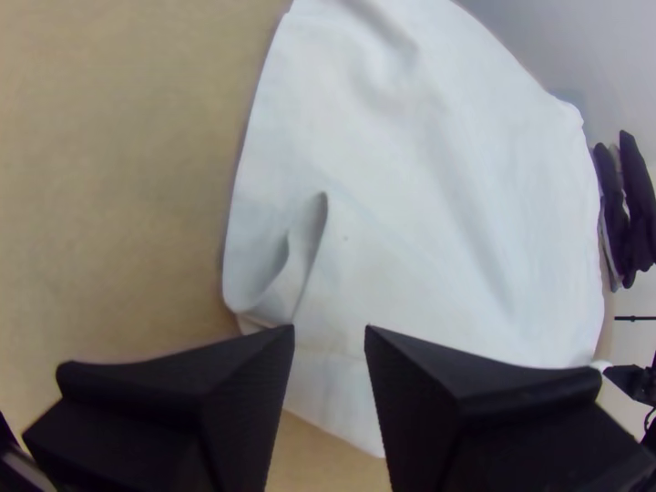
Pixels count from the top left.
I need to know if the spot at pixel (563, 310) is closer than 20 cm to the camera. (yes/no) No
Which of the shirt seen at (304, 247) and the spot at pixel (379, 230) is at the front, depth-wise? Pretty sure it's the shirt seen at (304, 247).
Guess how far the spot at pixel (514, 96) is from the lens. 30.5 cm or so.
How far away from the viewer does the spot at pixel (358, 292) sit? The spot at pixel (358, 292) sits about 16.6 cm away.
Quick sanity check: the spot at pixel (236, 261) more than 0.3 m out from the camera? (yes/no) No
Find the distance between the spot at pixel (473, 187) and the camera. The spot at pixel (473, 187) sits about 22.8 cm away.
